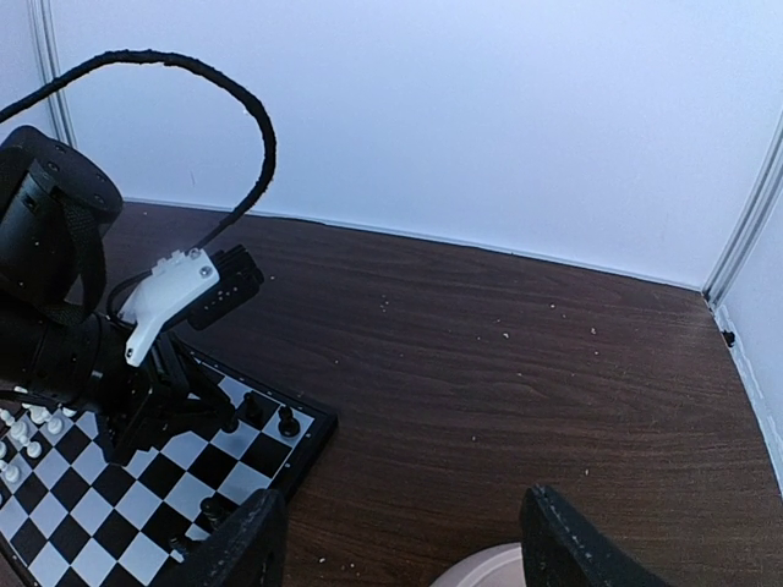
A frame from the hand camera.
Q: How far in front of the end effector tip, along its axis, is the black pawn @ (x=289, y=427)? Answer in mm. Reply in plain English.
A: Looking down the gripper's axis, the fingertips are behind the black pawn @ (x=289, y=427) by 181 millimeters.
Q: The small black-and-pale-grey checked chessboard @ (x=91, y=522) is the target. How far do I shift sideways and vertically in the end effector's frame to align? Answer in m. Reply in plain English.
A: To line the gripper up with the small black-and-pale-grey checked chessboard @ (x=91, y=522) in its own frame, it should move 0.238 meters to the left and 0.167 meters down.
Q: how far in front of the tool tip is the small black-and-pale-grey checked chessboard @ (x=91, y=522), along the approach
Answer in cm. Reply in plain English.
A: Counting only the direction the gripper points, the small black-and-pale-grey checked chessboard @ (x=91, y=522) is ahead of the jaw tips by 7.0 centimeters.
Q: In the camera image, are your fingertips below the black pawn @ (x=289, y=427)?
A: Yes.
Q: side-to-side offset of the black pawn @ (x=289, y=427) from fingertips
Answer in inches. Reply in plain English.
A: The lateral move that lines the hand up with the black pawn @ (x=289, y=427) is 3.5 inches to the left.
